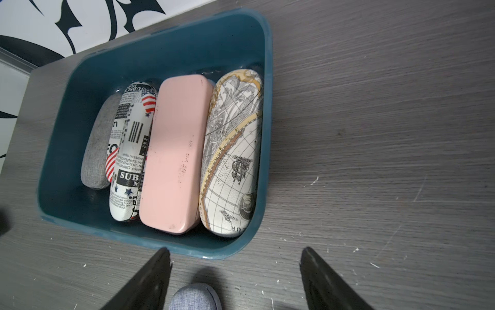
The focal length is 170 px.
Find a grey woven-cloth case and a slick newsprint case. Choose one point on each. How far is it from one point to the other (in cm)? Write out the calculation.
Grey woven-cloth case: at (96, 150), depth ~ 28.0 cm
Slick newsprint case: at (131, 150), depth ~ 20.3 cm
Offset in the image plane ~ 10.5 cm
Depth offset = 28.0 - 20.3 = 7.7 cm
Straight-line distance = sqrt(offset in the image plane**2 + depth offset**2) = sqrt(10.5**2 + 7.7**2) = 13.0 cm
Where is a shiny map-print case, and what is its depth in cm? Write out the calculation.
Location: (233, 150)
Edges: (223, 236), (239, 69)
Size in the image = sqrt((239 - 223)**2 + (236 - 69)**2) = 168 px
True size ~ 15.5 cm
Distance = focal length * true size / size in the image = 170 * 15.5 / 168 = 15.7 cm
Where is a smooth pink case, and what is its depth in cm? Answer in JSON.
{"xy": [171, 161], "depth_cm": 18.6}
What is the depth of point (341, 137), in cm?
20.0
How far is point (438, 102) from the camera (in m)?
0.175
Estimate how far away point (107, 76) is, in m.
0.311
